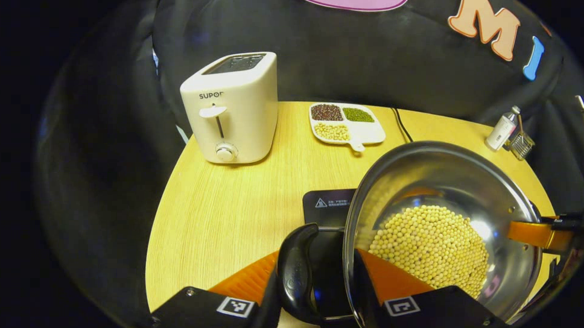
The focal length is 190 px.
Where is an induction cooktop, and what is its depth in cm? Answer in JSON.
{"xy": [329, 200], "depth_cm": 26.0}
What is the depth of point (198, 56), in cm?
32.8
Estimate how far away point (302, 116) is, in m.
0.422
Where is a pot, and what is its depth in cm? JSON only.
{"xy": [446, 215], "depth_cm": 20.6}
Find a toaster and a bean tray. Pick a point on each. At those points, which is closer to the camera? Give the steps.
Toaster: pixel (232, 107), depth ≈ 21.9 cm
Bean tray: pixel (347, 122), depth ≈ 40.4 cm
Compare the depths: 21.9 < 40.4
Answer: toaster
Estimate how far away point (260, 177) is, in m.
0.294
